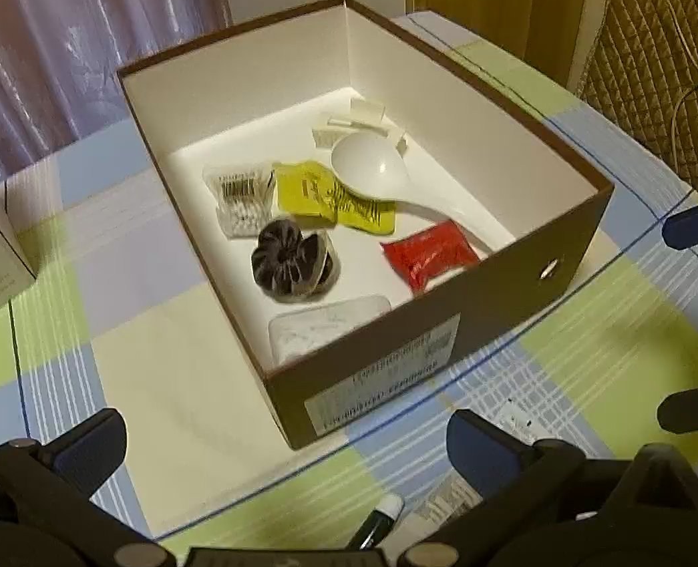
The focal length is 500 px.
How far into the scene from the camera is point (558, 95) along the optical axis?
0.524 metres

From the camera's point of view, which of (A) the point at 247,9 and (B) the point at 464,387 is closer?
(B) the point at 464,387

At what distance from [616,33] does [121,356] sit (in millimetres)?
966

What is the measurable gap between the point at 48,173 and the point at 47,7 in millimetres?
897

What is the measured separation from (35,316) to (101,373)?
0.095 meters

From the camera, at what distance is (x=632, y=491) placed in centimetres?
7.1

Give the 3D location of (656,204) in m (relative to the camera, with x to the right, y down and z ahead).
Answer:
(0.310, -0.079, 0.425)

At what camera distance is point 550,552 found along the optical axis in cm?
5.6

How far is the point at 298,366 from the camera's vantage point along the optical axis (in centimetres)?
21.8

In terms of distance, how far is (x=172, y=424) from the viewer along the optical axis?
12.35 inches

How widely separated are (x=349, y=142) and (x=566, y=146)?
0.185 metres

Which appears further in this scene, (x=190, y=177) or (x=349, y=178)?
(x=190, y=177)

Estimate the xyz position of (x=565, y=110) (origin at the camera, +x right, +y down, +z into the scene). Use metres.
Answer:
(0.252, -0.195, 0.508)

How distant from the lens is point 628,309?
360 millimetres

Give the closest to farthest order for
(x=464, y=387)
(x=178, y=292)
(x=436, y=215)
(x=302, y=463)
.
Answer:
(x=302, y=463) → (x=464, y=387) → (x=178, y=292) → (x=436, y=215)

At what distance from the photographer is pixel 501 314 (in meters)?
0.313

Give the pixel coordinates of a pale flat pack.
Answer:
(329, 329)

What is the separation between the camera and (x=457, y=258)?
1.214 ft
